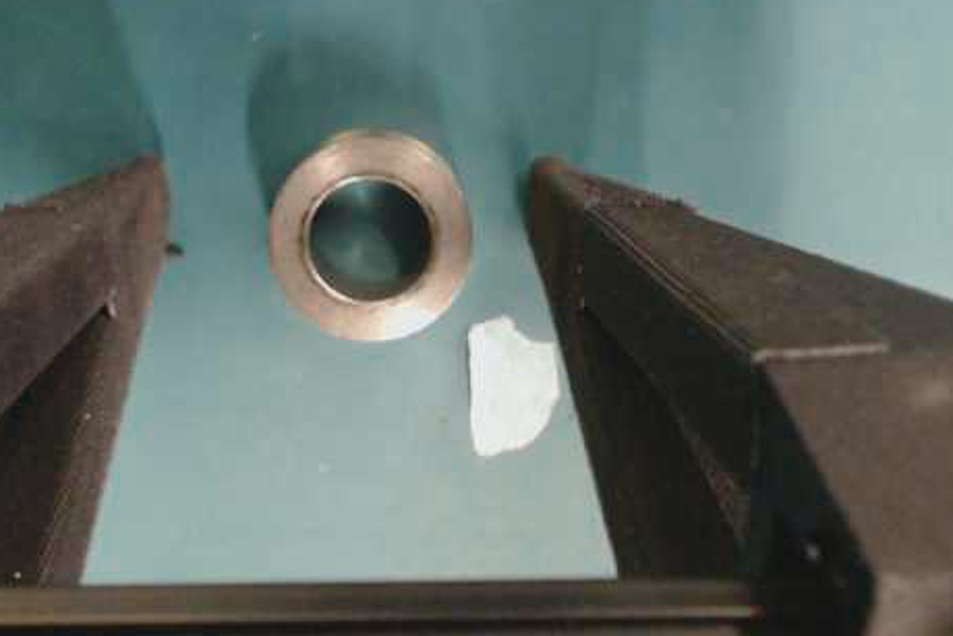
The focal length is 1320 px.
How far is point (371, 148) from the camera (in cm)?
15.2
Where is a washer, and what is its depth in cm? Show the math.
Pixel: (371, 235)
Edges: (370, 131), (370, 340)
Span in pixels = 340 - 131 = 209 px
Physical span ≈ 2.4 cm
Distance = focal length · physical span / span in pixels = 1320 · 2.4 / 209 = 15.2 cm
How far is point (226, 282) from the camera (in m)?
0.163
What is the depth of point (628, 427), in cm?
13.0
